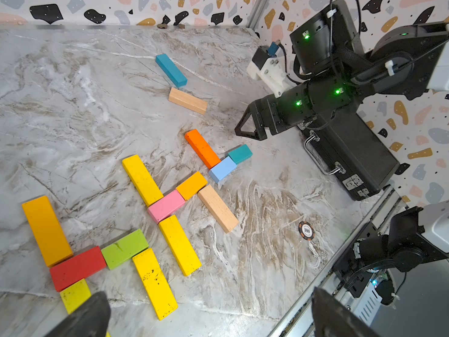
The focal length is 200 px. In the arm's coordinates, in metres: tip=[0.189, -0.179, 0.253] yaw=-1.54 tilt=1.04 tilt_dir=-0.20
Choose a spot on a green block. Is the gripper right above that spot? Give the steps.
Green block: at (131, 244)
Spot straight below the gripper: (149, 308)
Error right in the picture ~ -0.039 m
Error up in the picture ~ 0.077 m
Picture right, in the arm's axes = (cos(yaw), sin(yaw)) = (cos(-1.54), sin(-1.54)) = (0.031, -1.000)
Picture up, in the arm's axes = (-sin(yaw), cos(yaw)) = (1.000, 0.031)
Move = error right * picture right + error up * picture up = -0.039 * (0.031, -1.000) + 0.077 * (1.000, 0.031) = (0.076, 0.041) m
Target = tip + move = (0.189, -0.179) + (0.076, 0.041) = (0.265, -0.138) m
Distance to move = sqrt(0.076**2 + 0.041**2) = 0.086 m
Lined up (within 0.02 m)? 0.086 >= 0.02, so no
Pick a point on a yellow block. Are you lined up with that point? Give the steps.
Yellow block: at (145, 261)
Spot straight below the gripper: (149, 308)
Error right in the picture ~ -0.015 m
Error up in the picture ~ 0.055 m
Picture right, in the arm's axes = (cos(yaw), sin(yaw)) = (cos(-1.54), sin(-1.54)) = (0.031, -1.000)
Picture up, in the arm's axes = (-sin(yaw), cos(yaw)) = (1.000, 0.031)
Move = error right * picture right + error up * picture up = -0.015 * (0.031, -1.000) + 0.055 * (1.000, 0.031) = (0.055, 0.017) m
Target = tip + move = (0.189, -0.179) + (0.055, 0.017) = (0.244, -0.162) m
Distance to move = sqrt(0.055**2 + 0.017**2) = 0.058 m
Lined up (within 0.02 m)? 0.058 >= 0.02, so no
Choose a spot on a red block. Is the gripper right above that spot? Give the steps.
Red block: at (88, 262)
Spot straight below the gripper: (149, 308)
Error right in the picture ~ -0.089 m
Error up in the picture ~ 0.050 m
Picture right, in the arm's axes = (cos(yaw), sin(yaw)) = (cos(-1.54), sin(-1.54)) = (0.031, -1.000)
Picture up, in the arm's axes = (-sin(yaw), cos(yaw)) = (1.000, 0.031)
Move = error right * picture right + error up * picture up = -0.089 * (0.031, -1.000) + 0.050 * (1.000, 0.031) = (0.047, 0.091) m
Target = tip + move = (0.189, -0.179) + (0.047, 0.091) = (0.236, -0.088) m
Distance to move = sqrt(0.047**2 + 0.091**2) = 0.102 m
Lined up (within 0.02 m)? 0.102 >= 0.02, so no
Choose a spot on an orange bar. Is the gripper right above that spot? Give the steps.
Orange bar: at (202, 148)
Spot straight below the gripper: (149, 308)
Error right in the picture ~ 0.065 m
Error up in the picture ~ 0.271 m
Picture right, in the arm's axes = (cos(yaw), sin(yaw)) = (cos(-1.54), sin(-1.54)) = (0.031, -1.000)
Picture up, in the arm's axes = (-sin(yaw), cos(yaw)) = (1.000, 0.031)
Move = error right * picture right + error up * picture up = 0.065 * (0.031, -1.000) + 0.271 * (1.000, 0.031) = (0.273, -0.057) m
Target = tip + move = (0.189, -0.179) + (0.273, -0.057) = (0.462, -0.236) m
Distance to move = sqrt(0.273**2 + (-0.057)**2) = 0.279 m
Lined up (within 0.02 m)? 0.279 >= 0.02, so no
